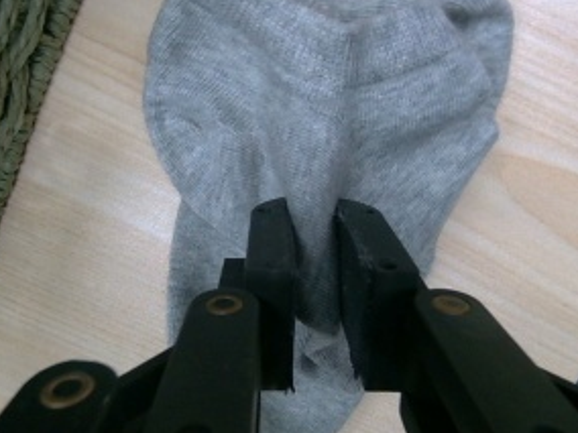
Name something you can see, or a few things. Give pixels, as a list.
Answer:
- grey sock (332, 118)

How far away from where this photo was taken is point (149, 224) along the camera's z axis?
0.462 ft

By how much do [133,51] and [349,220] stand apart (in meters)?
0.086

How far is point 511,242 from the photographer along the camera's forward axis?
135 mm

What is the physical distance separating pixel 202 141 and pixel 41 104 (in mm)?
68

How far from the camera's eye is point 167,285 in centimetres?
14.4

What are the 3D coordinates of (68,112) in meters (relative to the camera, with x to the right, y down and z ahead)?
(-0.069, -0.032, 0.134)

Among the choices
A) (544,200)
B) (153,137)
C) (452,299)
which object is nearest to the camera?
(452,299)

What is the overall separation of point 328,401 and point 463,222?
0.066 m

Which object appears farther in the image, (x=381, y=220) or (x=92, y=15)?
(x=92, y=15)

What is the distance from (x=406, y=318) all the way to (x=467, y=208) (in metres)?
0.070

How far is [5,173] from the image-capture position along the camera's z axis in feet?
0.435

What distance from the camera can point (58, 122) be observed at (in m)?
0.135

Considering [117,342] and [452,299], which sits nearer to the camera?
[452,299]

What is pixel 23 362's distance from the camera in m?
0.155

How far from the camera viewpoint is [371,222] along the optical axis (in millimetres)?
91

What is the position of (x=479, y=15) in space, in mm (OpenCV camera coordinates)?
(41, -44, 96)

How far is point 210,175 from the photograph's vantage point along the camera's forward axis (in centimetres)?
10.6
